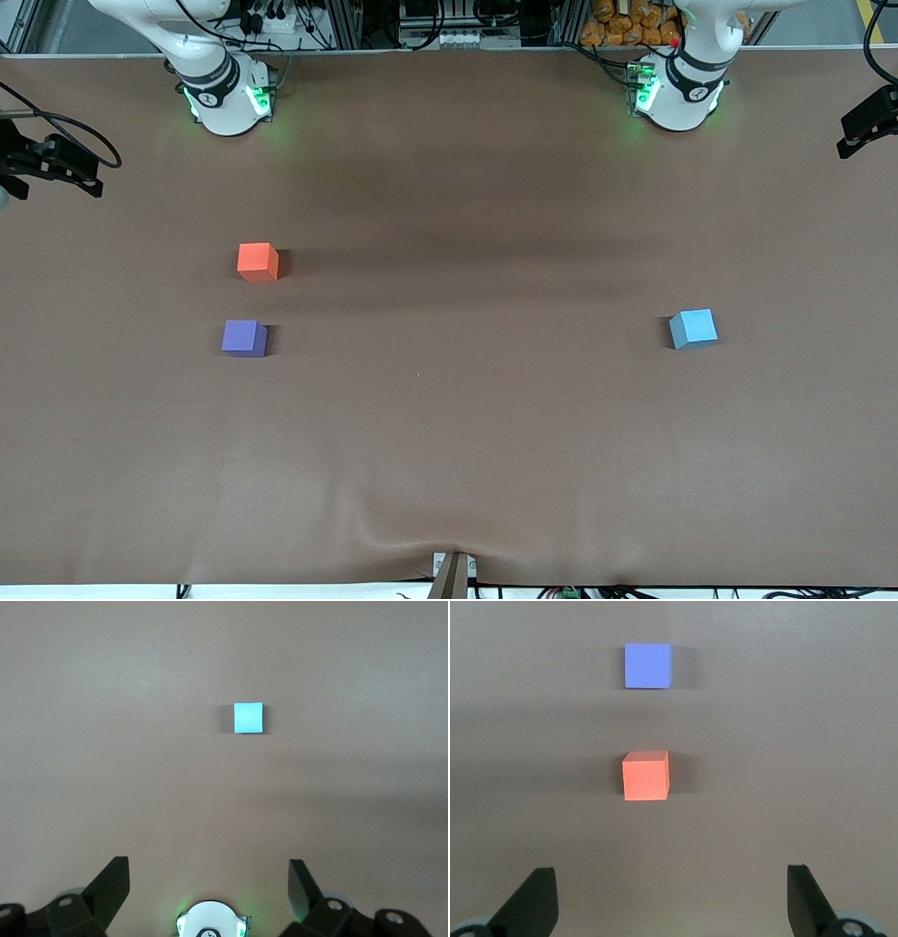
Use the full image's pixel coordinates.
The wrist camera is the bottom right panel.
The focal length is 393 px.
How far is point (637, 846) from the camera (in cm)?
65.8
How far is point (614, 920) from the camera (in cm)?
68.8
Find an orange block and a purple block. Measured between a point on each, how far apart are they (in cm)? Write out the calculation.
Orange block: at (645, 776), depth ~ 56.9 cm
Purple block: at (647, 665), depth ~ 53.4 cm
Difference in the image plane ~ 15.6 cm
Depth difference = 56.9 - 53.4 = 3.5 cm
Straight-line distance = sqrt(difference in the image plane**2 + depth difference**2) = sqrt(15.6**2 + 3.5**2) = 16.0 cm
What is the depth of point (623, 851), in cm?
66.0
